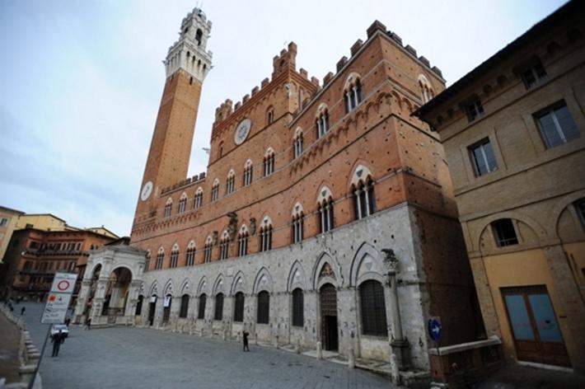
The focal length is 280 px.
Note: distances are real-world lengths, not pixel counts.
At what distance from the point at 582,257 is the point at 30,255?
231 feet

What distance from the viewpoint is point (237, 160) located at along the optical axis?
25484 mm

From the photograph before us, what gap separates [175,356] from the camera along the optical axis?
13023 mm

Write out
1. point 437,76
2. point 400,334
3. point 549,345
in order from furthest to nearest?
point 437,76
point 400,334
point 549,345

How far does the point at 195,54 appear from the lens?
45.8 metres

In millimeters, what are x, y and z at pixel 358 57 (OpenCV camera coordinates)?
(3571, -7385, 15086)

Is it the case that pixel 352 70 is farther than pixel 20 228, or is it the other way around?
pixel 20 228

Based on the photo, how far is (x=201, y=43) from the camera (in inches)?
1912

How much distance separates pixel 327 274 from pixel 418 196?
591 centimetres

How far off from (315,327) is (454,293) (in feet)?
22.4

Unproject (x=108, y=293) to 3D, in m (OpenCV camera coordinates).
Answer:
(-24.27, 13.09, 36.94)

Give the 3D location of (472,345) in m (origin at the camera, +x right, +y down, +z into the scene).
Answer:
(5.25, 4.41, 8.18)

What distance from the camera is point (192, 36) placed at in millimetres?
47250

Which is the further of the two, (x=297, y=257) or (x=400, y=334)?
(x=297, y=257)

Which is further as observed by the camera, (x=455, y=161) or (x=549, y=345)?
(x=455, y=161)

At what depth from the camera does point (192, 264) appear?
27.0 metres

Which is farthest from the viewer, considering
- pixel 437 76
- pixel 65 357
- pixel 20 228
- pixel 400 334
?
pixel 20 228

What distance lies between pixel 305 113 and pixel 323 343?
14045 mm

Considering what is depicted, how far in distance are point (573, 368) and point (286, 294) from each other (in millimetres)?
12221

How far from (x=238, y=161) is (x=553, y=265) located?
21908 mm

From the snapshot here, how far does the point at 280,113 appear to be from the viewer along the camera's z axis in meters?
22.2

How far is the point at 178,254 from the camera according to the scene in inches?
1153

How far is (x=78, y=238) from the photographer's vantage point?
174 feet
